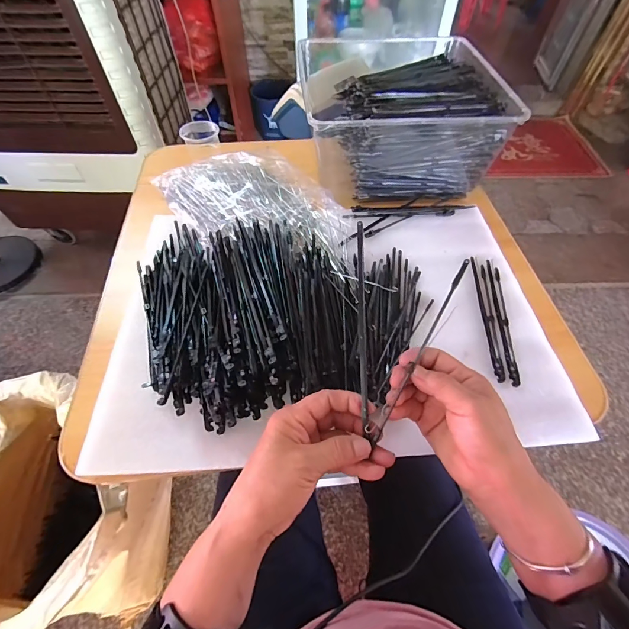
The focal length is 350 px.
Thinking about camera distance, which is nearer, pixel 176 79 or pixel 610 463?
pixel 610 463

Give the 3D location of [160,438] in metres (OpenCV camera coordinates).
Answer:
(-0.155, 0.124, 0.347)

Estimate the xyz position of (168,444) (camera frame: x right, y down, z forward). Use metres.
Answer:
(-0.146, 0.130, 0.346)

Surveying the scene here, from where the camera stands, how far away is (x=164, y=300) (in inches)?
16.13

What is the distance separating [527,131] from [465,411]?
94.65 inches

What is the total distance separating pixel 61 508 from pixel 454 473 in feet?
2.973

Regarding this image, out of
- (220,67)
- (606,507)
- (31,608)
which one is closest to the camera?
(31,608)

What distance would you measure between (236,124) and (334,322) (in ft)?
5.169

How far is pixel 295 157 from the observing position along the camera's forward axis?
674mm

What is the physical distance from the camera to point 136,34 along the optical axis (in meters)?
0.932

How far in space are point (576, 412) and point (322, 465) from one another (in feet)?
0.957

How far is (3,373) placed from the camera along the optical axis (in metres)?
1.171

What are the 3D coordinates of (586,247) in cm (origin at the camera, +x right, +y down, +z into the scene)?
(123.5, -30.3, 156.8)

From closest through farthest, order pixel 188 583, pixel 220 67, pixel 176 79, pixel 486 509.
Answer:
pixel 188 583 → pixel 486 509 → pixel 176 79 → pixel 220 67

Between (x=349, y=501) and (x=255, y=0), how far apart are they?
7.136ft

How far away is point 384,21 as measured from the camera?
152.4 cm

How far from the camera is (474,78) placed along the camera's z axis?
55.5cm

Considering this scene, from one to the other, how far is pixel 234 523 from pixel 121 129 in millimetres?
1145

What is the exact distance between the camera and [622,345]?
127.3 cm

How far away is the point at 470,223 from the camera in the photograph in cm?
53.5

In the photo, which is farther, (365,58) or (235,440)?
(365,58)

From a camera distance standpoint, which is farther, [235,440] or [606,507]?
[606,507]

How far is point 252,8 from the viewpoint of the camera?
1687mm
